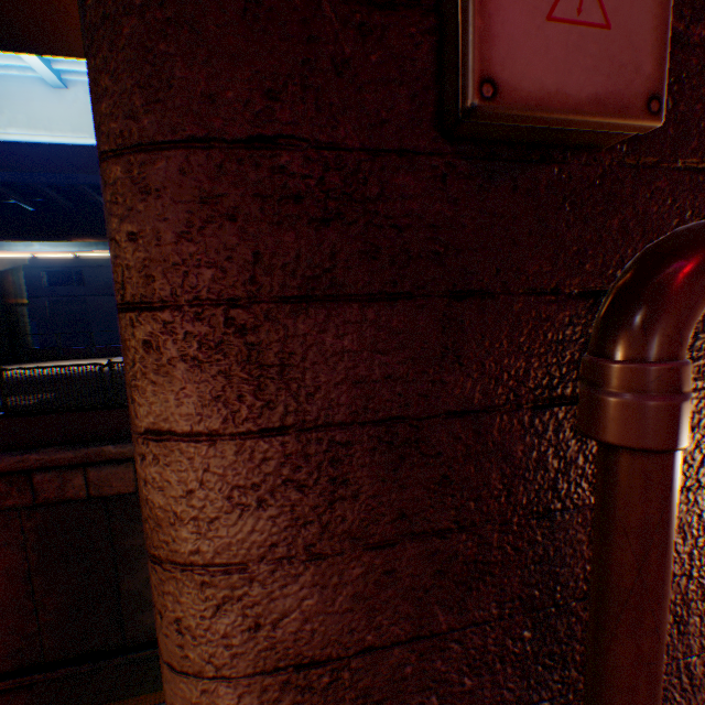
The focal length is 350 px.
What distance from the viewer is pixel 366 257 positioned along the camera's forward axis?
1.04 meters

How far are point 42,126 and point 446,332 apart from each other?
12163mm

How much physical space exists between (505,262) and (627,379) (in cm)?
47

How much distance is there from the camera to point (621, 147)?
1170 mm

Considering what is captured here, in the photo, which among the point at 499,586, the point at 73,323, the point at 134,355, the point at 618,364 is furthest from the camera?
the point at 73,323

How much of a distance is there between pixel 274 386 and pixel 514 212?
92 cm

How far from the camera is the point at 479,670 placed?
4.29ft

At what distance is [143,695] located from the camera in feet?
29.5

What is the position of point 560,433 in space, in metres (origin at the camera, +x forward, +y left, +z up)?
(1.26, -0.74, -0.29)

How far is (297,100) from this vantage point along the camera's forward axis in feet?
3.11

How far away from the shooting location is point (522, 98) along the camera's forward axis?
0.89 m

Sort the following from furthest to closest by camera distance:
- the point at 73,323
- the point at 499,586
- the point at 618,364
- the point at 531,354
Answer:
the point at 73,323, the point at 499,586, the point at 531,354, the point at 618,364

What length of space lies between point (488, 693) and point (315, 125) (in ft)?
6.69

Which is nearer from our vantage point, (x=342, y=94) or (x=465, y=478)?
(x=342, y=94)

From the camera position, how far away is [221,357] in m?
1.00

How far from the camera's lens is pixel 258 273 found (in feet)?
3.22

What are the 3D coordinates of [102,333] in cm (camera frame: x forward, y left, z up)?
(3812, 2699, 208)

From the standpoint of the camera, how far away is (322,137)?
3.19 feet

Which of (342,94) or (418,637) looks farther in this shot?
(418,637)

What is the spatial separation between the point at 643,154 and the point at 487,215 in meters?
0.62

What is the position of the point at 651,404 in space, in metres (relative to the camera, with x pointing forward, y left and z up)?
(0.91, -0.77, -0.14)

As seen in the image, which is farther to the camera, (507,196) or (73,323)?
(73,323)

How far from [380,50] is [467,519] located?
1.47m
